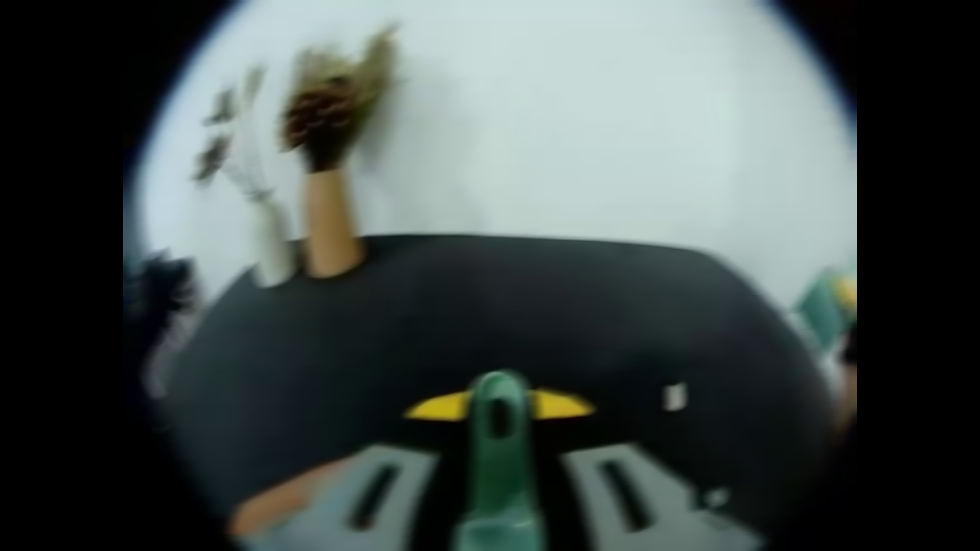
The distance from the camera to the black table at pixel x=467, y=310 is 25 centimeters.
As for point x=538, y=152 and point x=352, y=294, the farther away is point x=538, y=152.
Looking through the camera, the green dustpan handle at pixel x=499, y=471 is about 8 centimeters away.
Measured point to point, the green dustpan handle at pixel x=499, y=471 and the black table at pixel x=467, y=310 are 17 centimeters apart.
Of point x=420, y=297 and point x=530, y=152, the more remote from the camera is point x=530, y=152.
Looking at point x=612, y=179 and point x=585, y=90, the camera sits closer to point x=585, y=90.
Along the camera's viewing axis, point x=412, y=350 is 19 centimeters out.
